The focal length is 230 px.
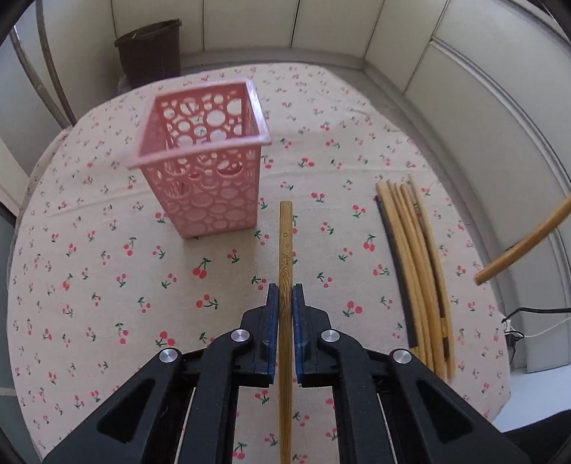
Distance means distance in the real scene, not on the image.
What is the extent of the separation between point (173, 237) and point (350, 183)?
18.5 cm

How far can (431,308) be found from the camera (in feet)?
0.59

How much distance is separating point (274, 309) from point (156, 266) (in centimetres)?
12.7

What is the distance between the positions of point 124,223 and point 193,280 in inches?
3.75

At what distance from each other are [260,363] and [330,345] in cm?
2.5

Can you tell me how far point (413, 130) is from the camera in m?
0.79

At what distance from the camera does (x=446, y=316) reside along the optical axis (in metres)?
0.18

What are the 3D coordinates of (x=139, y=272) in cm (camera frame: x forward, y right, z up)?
(16.7, -12.5, -3.4)

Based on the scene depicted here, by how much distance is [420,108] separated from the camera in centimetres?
70.2

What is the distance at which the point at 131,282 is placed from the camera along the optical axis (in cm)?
16.1

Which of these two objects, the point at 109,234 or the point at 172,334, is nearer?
the point at 172,334

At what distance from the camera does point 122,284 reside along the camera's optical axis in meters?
0.16

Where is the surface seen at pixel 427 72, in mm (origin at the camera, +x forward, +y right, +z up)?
(592, 536, 609)

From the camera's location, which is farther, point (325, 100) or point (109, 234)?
point (325, 100)

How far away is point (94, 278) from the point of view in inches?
6.10

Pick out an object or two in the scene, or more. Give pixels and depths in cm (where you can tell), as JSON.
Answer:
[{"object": "pink perforated basket", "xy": [204, 159], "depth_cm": 11.8}, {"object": "bamboo chopstick", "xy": [285, 245], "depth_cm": 13.6}, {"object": "cherry-print tablecloth", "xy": [99, 259], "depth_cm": 16.4}, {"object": "dark waste bin", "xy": [148, 51]}]

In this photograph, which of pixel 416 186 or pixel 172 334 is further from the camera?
pixel 416 186

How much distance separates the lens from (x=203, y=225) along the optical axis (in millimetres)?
176
